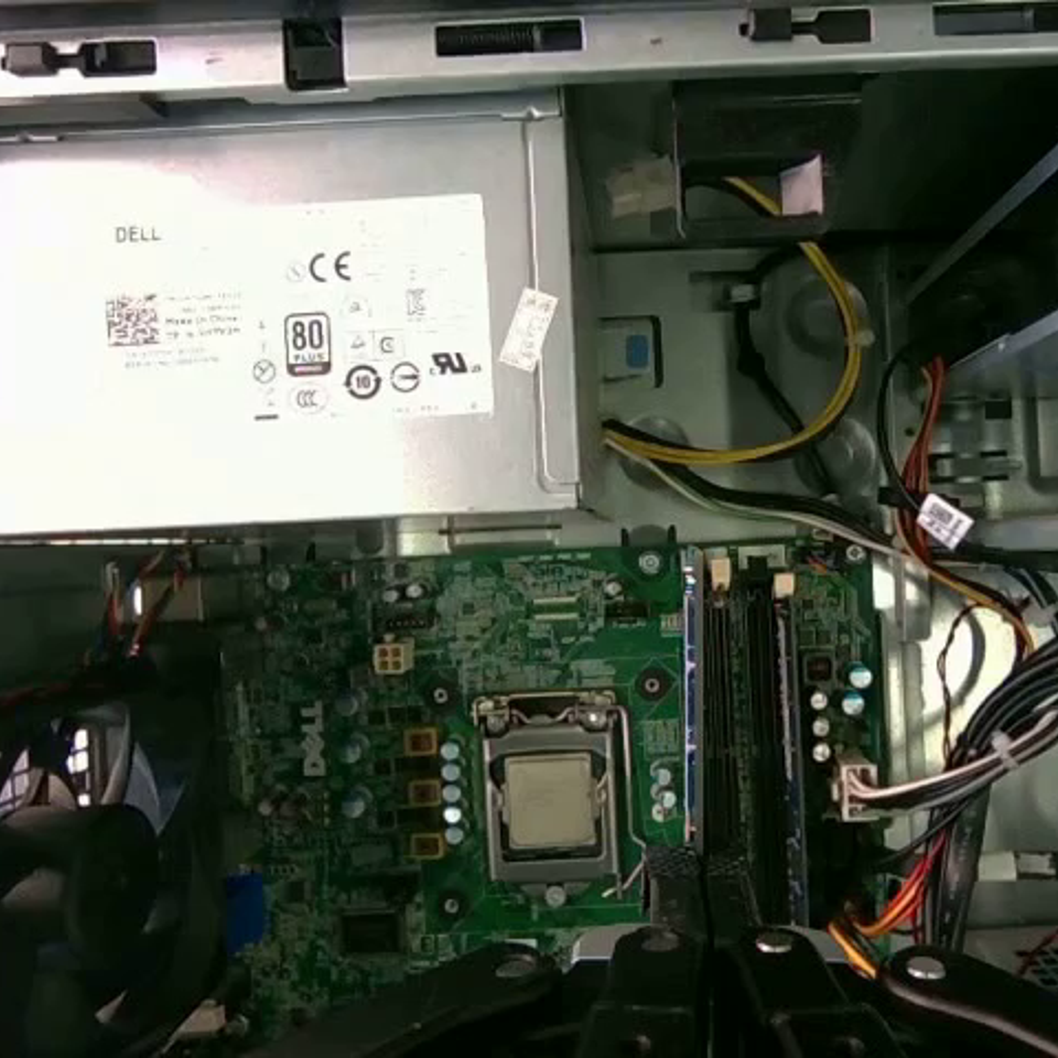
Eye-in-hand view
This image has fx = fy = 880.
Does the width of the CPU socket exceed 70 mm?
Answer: Nope.
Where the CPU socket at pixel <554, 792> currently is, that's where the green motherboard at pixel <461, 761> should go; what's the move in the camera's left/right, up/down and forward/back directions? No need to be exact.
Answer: Right by 33 mm, down by 9 mm, back by 5 mm.
